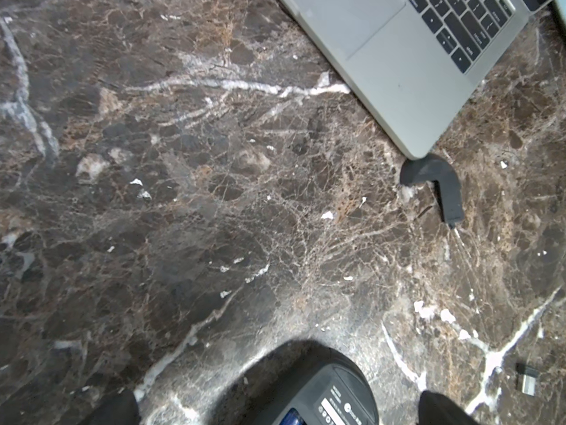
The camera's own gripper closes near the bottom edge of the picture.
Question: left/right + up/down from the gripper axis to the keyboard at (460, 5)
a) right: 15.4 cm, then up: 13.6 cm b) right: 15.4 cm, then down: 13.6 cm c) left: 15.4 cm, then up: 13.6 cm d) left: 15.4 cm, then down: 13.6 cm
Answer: a

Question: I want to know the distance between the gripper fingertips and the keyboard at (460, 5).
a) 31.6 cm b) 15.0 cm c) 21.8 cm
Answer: a

